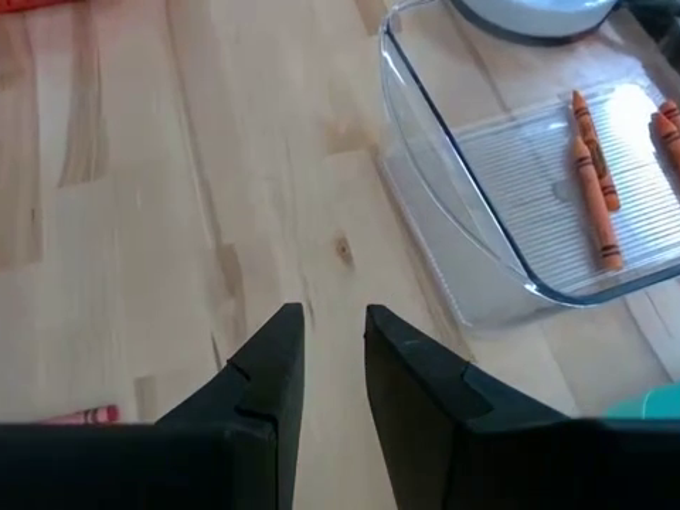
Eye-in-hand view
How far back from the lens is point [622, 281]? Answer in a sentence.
Seen from the camera, point [622, 281] lies at a depth of 27.8 centimetres.
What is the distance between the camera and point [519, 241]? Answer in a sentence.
The range from the camera to point [519, 241] is 28.2 centimetres.
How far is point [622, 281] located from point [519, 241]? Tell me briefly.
Straight-line distance, point [622, 281] to point [519, 241]: 6.1 centimetres.
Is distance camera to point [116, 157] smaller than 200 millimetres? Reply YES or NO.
NO
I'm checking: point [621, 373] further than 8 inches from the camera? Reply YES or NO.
YES
